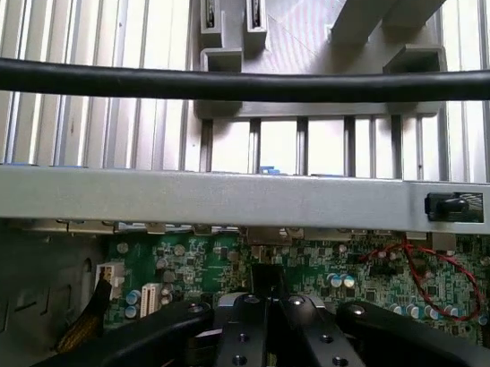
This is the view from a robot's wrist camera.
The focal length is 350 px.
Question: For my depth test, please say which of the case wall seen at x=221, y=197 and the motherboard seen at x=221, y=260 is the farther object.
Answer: motherboard

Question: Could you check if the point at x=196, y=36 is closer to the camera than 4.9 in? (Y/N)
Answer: N

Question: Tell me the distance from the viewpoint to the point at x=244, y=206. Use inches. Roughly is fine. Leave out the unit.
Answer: 4

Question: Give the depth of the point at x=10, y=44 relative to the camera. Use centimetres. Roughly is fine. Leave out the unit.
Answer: 29

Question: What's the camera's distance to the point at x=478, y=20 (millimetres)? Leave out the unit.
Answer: 316

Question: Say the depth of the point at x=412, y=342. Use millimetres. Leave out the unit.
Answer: 90

